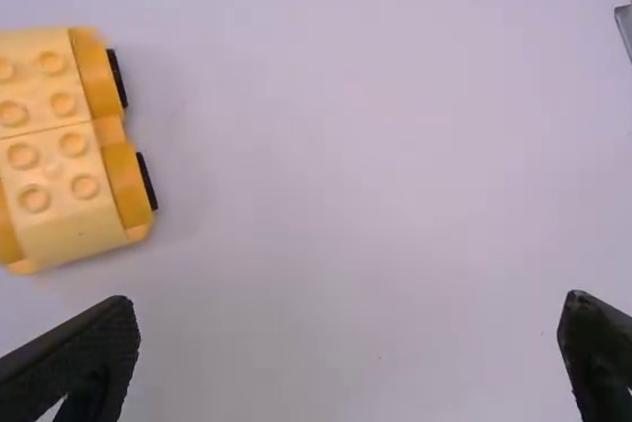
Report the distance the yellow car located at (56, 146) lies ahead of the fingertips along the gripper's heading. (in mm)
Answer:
~73mm
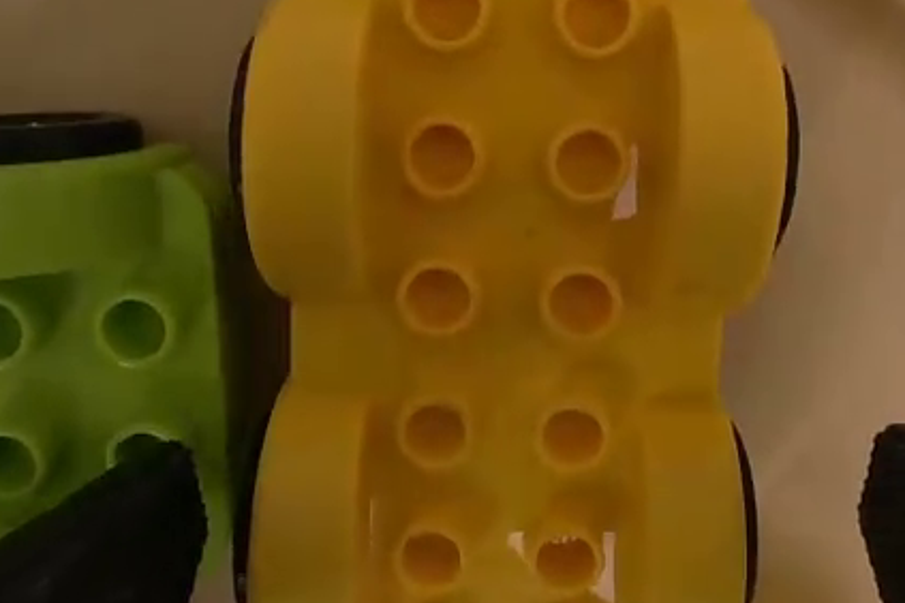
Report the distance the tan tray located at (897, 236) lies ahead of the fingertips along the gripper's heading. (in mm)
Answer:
~36mm
